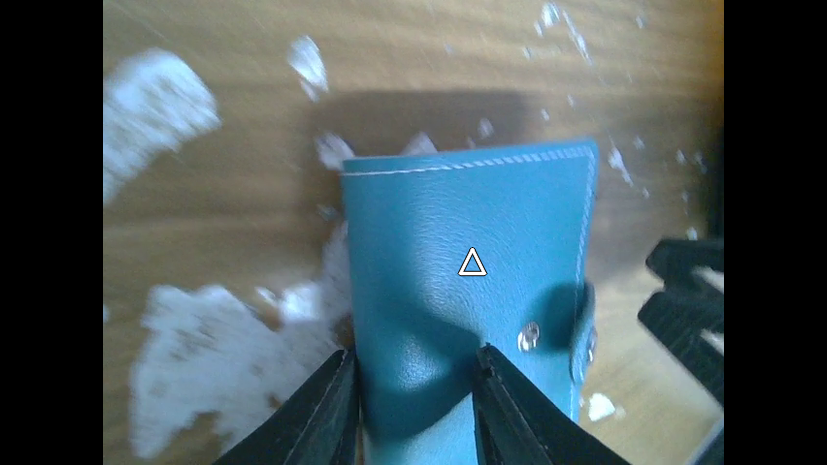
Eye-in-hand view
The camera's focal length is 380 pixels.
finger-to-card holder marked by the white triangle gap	0.03 m
